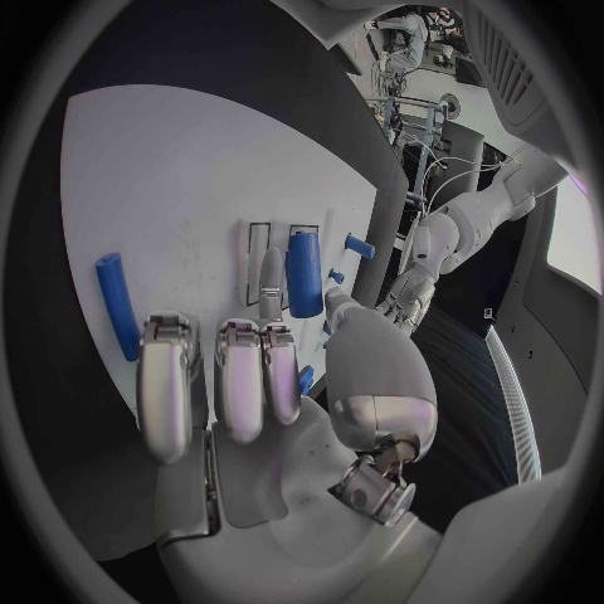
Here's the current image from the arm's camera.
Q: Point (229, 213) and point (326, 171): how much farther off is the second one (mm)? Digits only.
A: 56
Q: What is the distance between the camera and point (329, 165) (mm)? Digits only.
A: 162
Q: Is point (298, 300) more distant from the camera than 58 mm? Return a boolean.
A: true
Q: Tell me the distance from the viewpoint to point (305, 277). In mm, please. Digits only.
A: 139
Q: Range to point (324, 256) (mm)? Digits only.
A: 209
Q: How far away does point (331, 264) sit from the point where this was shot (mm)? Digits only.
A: 229
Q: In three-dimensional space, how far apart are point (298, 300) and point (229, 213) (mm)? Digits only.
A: 78
